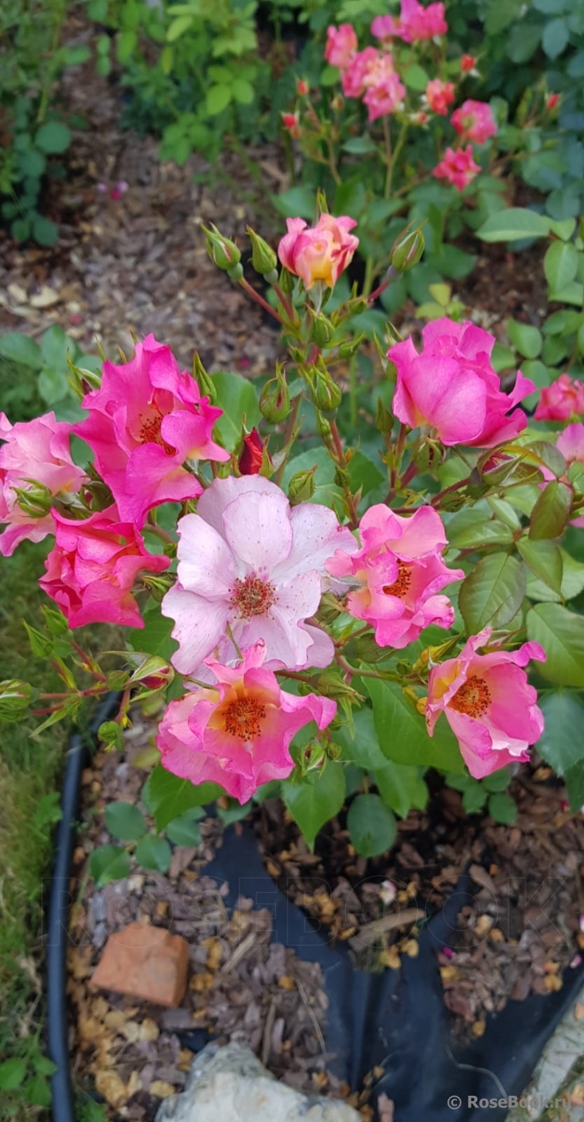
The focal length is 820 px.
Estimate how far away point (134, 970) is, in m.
0.600
